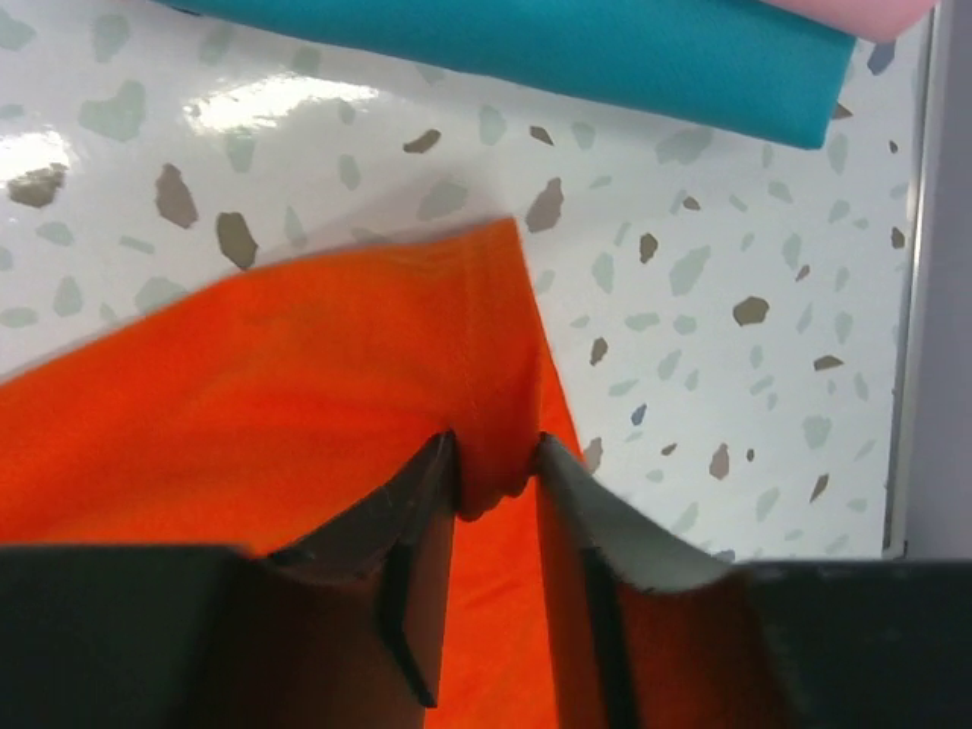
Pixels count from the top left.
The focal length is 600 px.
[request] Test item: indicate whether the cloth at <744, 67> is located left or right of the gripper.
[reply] Right
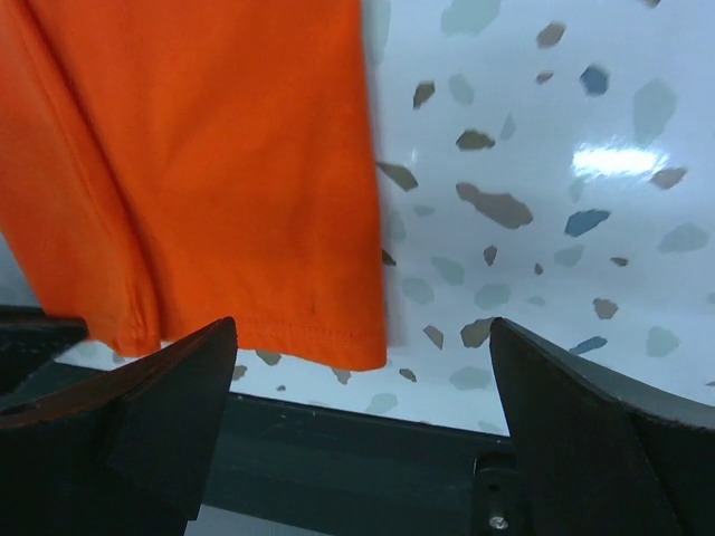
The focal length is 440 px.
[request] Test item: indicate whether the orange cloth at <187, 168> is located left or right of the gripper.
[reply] Left
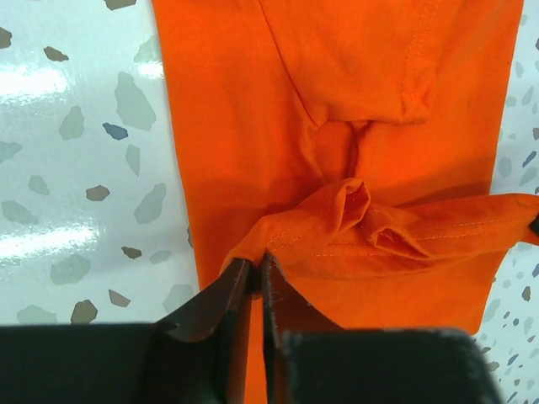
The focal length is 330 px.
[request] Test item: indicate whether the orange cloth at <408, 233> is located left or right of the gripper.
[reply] Right
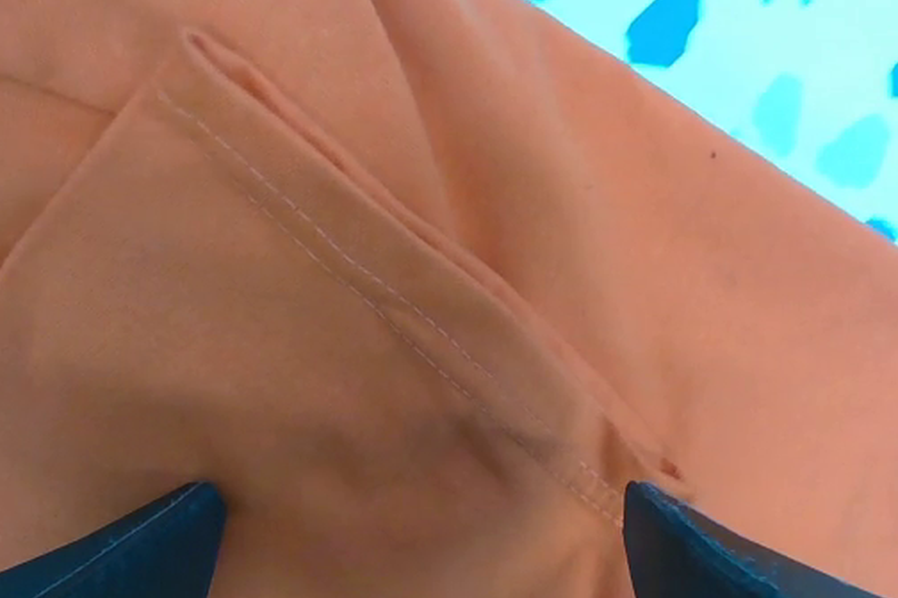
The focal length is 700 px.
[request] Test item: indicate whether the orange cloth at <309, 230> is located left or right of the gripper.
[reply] Left
